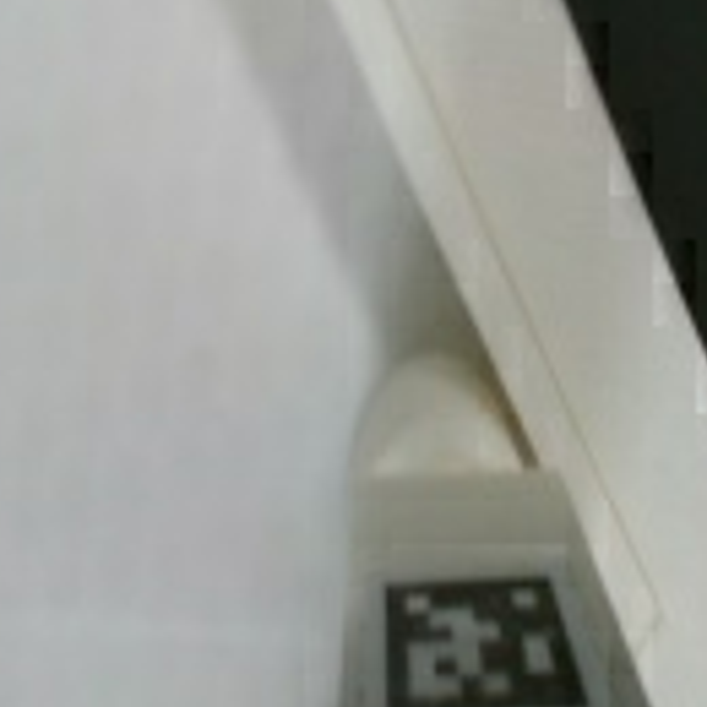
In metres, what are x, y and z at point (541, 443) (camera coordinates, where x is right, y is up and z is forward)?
(0.030, -0.008, 0.136)

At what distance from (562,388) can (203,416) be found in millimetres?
66

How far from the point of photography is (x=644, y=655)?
5.49 inches

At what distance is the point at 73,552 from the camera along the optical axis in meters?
0.164

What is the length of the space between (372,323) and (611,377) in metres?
0.046

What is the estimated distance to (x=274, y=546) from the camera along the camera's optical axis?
16.3 cm

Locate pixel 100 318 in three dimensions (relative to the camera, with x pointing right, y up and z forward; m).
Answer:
(-0.045, 0.003, 0.159)

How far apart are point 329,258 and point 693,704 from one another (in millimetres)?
78

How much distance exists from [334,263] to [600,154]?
5.1 centimetres

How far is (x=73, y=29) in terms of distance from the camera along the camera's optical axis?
0.505 ft

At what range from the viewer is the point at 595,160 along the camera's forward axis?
0.427ft

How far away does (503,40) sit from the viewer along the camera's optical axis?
128 millimetres

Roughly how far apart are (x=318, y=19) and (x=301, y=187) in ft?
0.055

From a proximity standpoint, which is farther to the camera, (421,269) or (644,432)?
(421,269)

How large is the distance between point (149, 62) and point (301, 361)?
39 mm

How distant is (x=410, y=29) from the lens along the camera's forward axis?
0.422 ft

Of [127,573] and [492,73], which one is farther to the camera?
[127,573]

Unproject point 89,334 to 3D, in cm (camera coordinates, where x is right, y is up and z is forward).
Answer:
(-4.7, 0.2, 16.0)

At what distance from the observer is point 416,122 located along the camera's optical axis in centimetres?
13.0

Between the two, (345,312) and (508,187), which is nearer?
(508,187)

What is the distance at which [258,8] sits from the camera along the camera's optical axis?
0.153m
